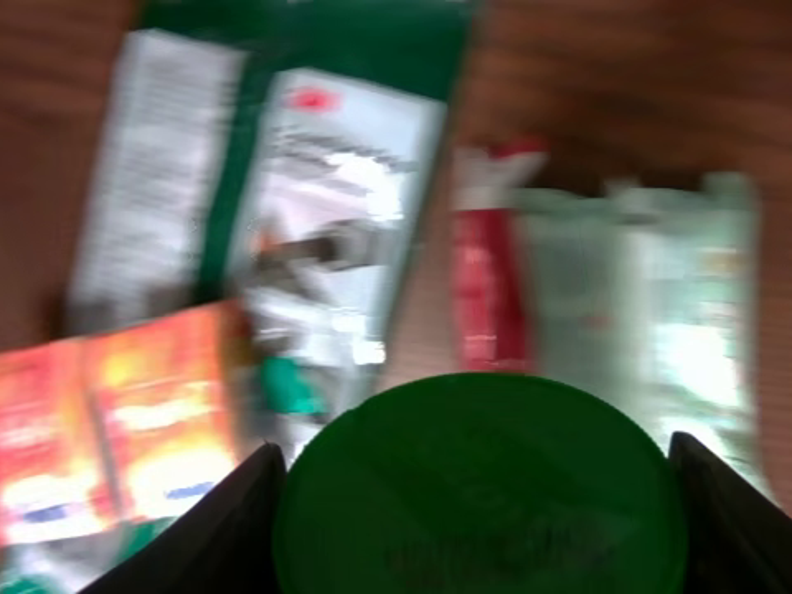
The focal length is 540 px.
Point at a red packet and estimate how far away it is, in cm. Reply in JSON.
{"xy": [45, 489], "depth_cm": 19.9}
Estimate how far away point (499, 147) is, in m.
0.206
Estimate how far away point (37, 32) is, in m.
0.228
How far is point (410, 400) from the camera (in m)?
0.082
